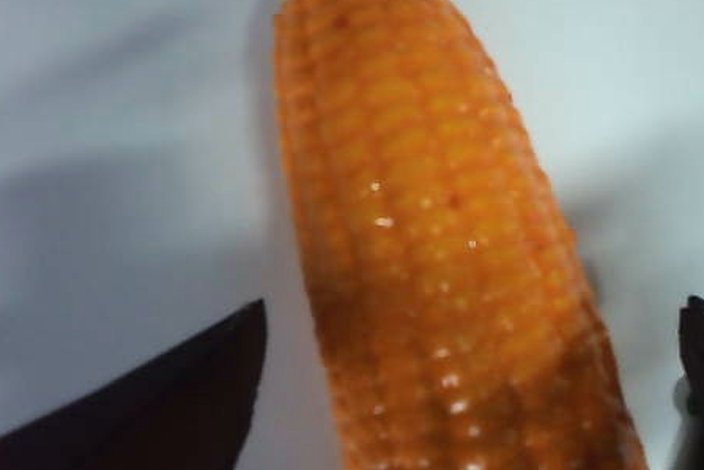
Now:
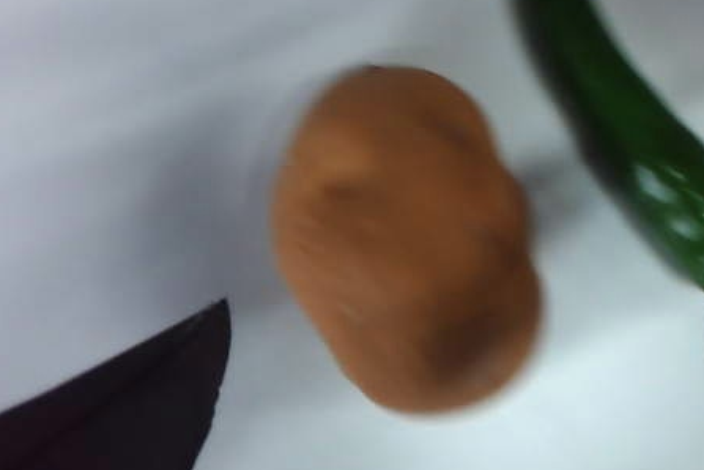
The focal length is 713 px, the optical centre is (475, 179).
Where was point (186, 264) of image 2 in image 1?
out of view
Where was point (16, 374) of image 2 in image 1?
out of view
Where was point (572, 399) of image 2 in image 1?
out of view
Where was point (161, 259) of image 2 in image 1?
out of view
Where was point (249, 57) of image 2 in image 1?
out of view
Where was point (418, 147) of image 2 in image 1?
out of view
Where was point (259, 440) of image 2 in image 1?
out of view
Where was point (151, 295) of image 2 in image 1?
out of view
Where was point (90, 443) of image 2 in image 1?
on the gripper
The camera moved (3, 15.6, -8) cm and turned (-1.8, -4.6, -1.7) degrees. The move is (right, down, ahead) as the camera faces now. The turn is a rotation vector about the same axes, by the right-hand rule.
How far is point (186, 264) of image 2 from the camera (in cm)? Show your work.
In image 1: out of view, so can't triangulate
Depth ≈ 22.3 cm
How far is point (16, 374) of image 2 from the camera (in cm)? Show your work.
In image 1: out of view, so can't triangulate
Depth ≈ 21.5 cm
